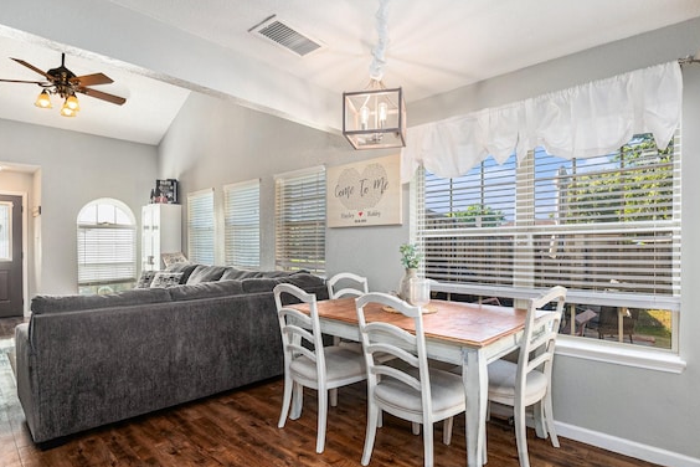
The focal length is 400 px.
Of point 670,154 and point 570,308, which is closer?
point 670,154

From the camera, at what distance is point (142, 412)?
2.94 meters

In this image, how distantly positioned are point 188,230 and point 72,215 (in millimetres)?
1782

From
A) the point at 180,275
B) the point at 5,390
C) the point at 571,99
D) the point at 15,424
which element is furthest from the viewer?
the point at 180,275

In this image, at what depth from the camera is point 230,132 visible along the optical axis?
6.03 meters

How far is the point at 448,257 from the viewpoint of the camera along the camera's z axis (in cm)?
333

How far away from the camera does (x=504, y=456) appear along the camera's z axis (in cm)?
235

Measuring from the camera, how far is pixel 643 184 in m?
2.36

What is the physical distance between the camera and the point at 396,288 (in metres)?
3.61

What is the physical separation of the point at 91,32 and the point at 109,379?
7.07 ft

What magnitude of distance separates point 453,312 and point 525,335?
0.63 meters

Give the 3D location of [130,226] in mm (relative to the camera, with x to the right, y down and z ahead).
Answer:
(-4029, -132, 7572)

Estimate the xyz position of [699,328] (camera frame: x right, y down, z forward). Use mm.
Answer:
(1953, 530, 2152)

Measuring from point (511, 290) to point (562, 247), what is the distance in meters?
0.48

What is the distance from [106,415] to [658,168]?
12.7ft

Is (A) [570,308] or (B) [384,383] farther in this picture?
(A) [570,308]

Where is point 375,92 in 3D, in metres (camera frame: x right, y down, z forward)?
(0.14, -0.74, 2.06)

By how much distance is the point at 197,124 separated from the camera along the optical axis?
6712 mm

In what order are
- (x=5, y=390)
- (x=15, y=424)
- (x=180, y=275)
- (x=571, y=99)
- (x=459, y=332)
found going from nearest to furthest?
(x=459, y=332) → (x=571, y=99) → (x=15, y=424) → (x=5, y=390) → (x=180, y=275)

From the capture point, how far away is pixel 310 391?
3.44 m

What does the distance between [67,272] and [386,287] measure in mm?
5809

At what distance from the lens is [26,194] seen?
7.18 m

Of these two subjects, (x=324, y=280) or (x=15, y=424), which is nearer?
(x=15, y=424)
